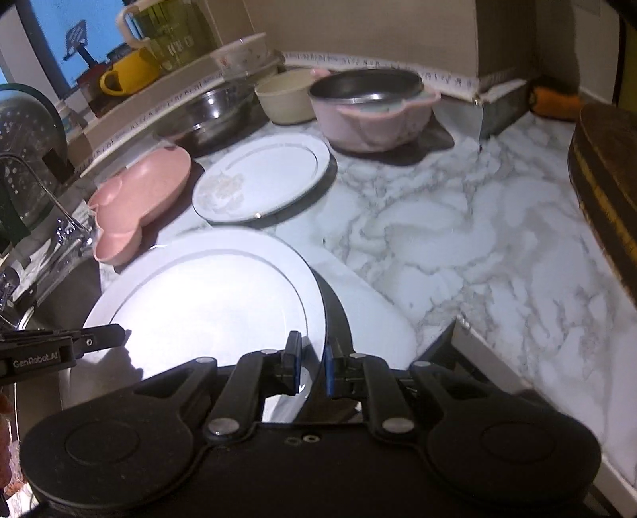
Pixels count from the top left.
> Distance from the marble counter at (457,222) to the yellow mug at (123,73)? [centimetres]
60.8
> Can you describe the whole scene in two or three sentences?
A black gripper fills the bottom of the view, in front of a white marbled kitchen counter next to a sink. Two white plates, a pink dish and several bowls sit on the counter. A yellow mug and a clear measuring jug stand on a ledge near a window at the upper left.
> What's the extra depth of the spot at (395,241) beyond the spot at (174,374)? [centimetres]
14.9
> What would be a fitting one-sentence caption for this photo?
A black gripper is seen over a marbled kitchen counter with plates and bowls beside a sink.
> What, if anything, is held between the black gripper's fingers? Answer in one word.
Nothing
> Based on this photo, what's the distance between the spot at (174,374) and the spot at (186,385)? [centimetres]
0.9
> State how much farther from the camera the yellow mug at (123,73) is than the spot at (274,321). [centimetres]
21.0
